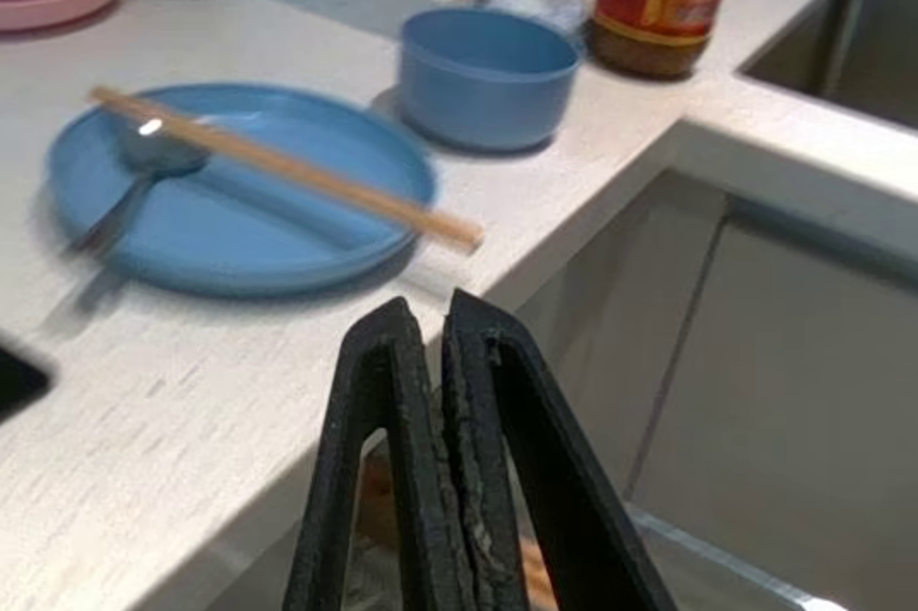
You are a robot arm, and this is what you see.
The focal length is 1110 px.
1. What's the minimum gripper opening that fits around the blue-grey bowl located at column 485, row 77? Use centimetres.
10.4 centimetres
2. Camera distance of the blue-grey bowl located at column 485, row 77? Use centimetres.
Depth: 63.8 centimetres.
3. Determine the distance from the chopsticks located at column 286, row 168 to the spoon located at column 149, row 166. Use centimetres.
Roughly 8.2 centimetres.
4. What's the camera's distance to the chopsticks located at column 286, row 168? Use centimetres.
That's 56.9 centimetres.
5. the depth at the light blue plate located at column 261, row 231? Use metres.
0.573 metres from the camera.
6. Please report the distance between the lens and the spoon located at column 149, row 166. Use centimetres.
It's about 60.0 centimetres away.
